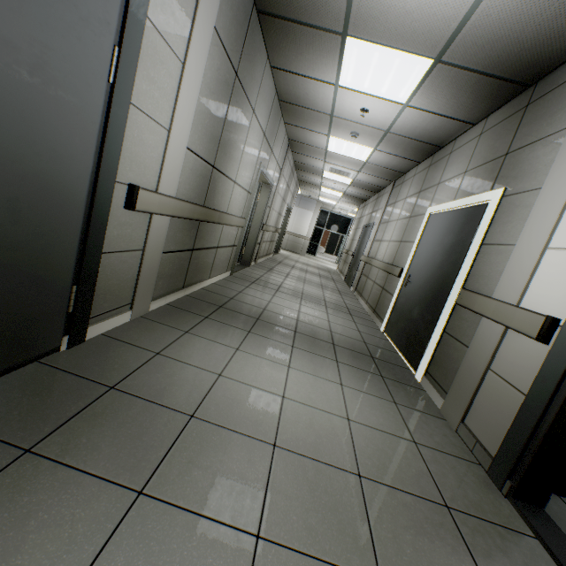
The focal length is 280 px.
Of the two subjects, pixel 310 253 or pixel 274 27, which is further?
pixel 310 253

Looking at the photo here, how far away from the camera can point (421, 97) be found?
366cm

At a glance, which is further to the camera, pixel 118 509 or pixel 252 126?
pixel 252 126

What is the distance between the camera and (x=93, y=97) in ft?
4.86

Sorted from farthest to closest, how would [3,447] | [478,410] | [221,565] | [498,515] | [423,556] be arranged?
[478,410], [498,515], [423,556], [3,447], [221,565]

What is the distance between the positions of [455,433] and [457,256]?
6.18 feet

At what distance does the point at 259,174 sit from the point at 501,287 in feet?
13.9

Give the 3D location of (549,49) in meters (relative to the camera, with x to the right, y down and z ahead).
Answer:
(2.29, -2.01, 2.44)

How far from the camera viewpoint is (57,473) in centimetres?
112

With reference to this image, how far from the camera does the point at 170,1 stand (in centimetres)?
182

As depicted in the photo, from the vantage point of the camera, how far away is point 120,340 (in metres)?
2.17

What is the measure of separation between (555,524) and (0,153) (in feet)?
11.1

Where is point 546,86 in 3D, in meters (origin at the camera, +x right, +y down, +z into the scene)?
(2.50, -1.87, 2.69)

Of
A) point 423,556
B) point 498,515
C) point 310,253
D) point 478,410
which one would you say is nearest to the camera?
point 423,556

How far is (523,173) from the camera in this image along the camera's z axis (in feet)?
8.57

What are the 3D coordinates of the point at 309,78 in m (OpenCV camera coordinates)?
(0.38, -2.92, 4.04)

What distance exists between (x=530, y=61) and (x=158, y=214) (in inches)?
143

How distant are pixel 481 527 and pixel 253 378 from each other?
1.57m

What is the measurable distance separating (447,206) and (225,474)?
4131 millimetres

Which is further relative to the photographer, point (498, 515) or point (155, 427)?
point (498, 515)

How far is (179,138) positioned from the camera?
237 centimetres

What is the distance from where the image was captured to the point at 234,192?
4.32m

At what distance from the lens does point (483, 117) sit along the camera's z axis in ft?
12.0
